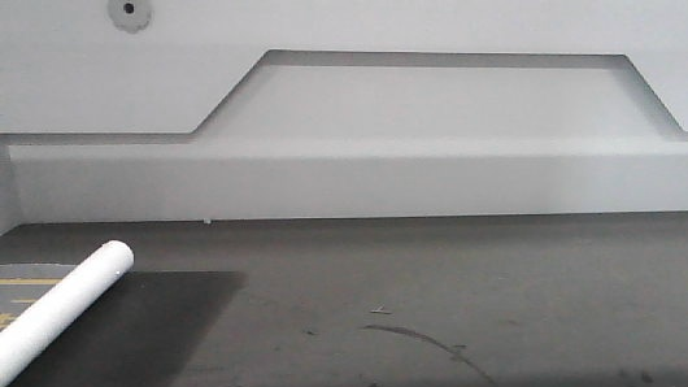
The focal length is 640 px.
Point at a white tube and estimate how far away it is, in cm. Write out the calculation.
Position in the image: (53, 312)
Edges: (43, 296), (70, 324)
Span in the image = sqrt((70 - 43)^2 + (324 - 296)^2) = 39 px
Real span: about 3.3 cm
Depth = focal length * real span / span in the image = 640 * 3.3 / 39 = 54.2 cm
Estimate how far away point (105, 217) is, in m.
0.95
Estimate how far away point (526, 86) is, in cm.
95.4
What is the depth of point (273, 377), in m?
0.51
